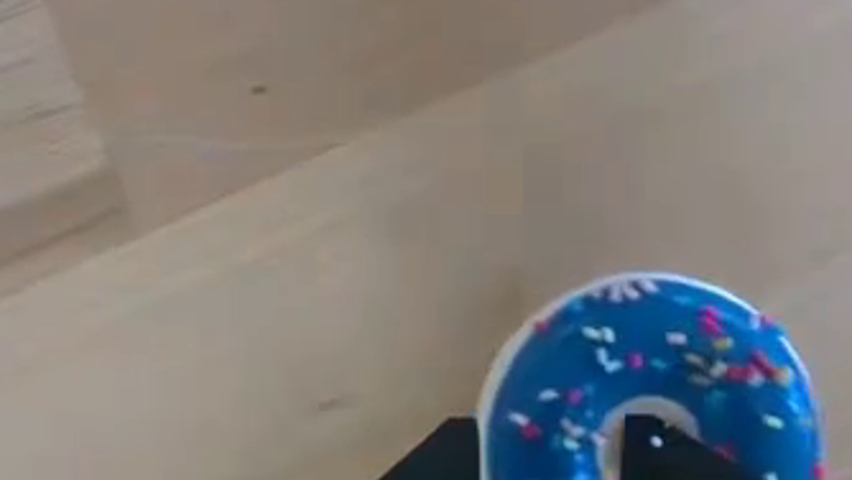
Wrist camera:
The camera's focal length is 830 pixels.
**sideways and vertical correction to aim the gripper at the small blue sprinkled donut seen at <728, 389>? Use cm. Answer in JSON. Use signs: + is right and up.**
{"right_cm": 2.6, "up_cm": 0.9}

